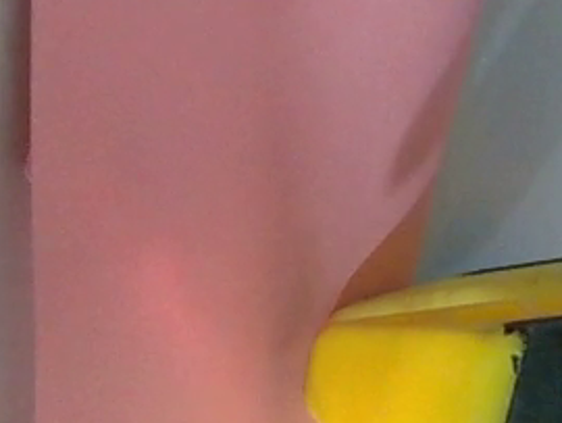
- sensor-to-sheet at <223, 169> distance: 12.2 cm
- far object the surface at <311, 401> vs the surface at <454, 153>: the surface at <454, 153>
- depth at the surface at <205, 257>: 12.3 cm
